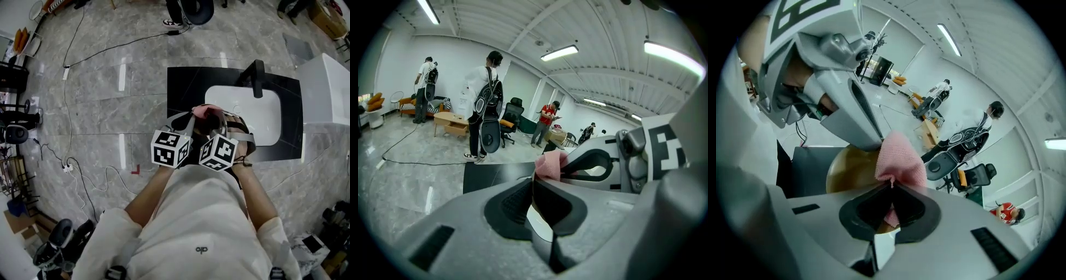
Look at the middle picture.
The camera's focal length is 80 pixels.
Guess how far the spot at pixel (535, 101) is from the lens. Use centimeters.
361 centimeters.
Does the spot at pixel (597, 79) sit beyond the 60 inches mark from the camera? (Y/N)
Y.
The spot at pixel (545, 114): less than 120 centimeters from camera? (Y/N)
N.
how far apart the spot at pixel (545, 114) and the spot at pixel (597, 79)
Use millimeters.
2335 millimeters.
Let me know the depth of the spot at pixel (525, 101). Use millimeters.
3436 millimeters.
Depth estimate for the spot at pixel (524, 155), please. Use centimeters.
188 centimeters.
